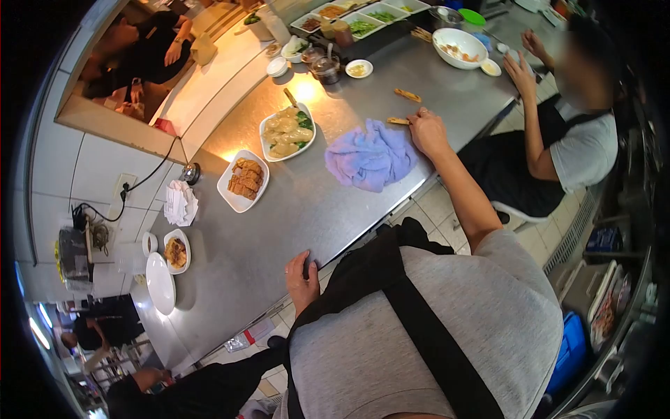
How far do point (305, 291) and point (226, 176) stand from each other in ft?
1.239

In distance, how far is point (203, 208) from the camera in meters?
0.643

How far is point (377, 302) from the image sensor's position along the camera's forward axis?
0.731 ft

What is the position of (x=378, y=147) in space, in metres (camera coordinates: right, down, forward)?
(0.082, -0.166, 0.461)

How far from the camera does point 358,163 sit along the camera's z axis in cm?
45.9

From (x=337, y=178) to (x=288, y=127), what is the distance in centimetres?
16.8

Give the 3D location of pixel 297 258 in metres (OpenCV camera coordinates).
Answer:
(-0.098, 0.085, 0.469)

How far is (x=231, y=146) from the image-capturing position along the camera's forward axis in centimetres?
59.3

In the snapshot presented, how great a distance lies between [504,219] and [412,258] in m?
0.990

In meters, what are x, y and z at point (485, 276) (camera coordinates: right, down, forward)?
(0.147, 0.057, 0.179)

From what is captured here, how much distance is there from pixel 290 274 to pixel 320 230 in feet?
0.412

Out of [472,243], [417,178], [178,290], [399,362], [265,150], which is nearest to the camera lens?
[399,362]

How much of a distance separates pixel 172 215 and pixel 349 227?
583 millimetres

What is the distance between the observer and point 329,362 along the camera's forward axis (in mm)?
195

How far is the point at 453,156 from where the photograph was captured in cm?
37.3

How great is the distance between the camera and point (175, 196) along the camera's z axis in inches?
20.93

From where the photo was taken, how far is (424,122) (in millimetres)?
388

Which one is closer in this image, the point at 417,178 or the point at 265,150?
the point at 417,178

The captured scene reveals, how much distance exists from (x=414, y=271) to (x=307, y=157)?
1.337 feet

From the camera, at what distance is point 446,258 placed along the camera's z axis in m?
0.218

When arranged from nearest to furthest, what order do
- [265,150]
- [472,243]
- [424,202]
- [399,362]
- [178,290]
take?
[399,362] → [472,243] → [265,150] → [178,290] → [424,202]
